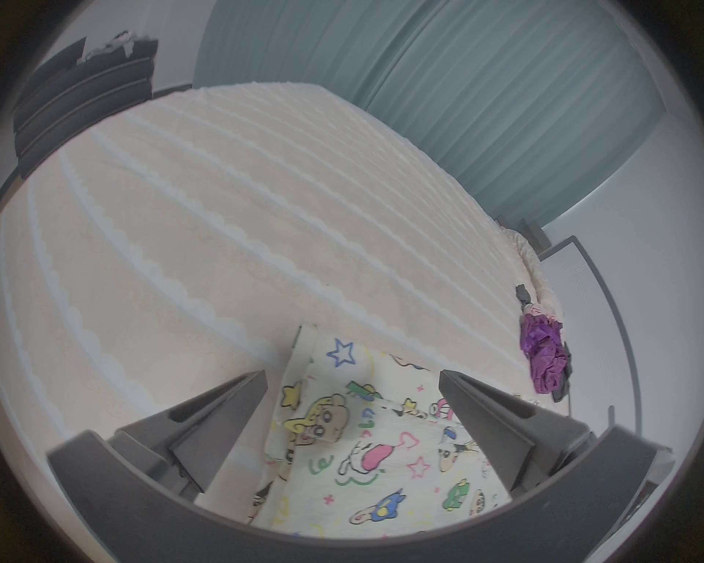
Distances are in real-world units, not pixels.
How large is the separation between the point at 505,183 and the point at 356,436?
5.547 feet

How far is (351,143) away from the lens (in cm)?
42.4

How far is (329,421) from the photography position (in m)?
0.12

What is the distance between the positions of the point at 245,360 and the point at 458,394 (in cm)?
13.7

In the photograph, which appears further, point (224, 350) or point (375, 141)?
point (375, 141)

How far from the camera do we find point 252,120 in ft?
0.93

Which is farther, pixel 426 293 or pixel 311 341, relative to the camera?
pixel 426 293

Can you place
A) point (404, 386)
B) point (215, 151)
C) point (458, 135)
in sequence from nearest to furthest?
point (404, 386)
point (215, 151)
point (458, 135)

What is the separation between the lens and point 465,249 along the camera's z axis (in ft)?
1.48

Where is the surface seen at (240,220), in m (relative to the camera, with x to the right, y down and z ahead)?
(-0.114, -0.063, 0.174)

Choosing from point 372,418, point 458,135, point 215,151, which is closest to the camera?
point 372,418

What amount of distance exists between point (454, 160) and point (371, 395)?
148.5 centimetres

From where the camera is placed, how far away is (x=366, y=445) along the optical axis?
125 mm

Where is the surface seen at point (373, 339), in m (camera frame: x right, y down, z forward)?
(0.022, 0.058, 0.185)

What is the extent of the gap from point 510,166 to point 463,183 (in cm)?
37.9

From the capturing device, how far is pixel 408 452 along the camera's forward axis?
0.14 m

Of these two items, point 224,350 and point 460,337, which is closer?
point 224,350

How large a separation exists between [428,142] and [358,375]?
56.49 inches

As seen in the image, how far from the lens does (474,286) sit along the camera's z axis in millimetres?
377

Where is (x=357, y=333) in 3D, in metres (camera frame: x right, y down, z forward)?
(0.006, 0.051, 0.180)

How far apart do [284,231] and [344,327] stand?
119 millimetres

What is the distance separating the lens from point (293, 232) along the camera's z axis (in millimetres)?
201

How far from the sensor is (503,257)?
2.244ft
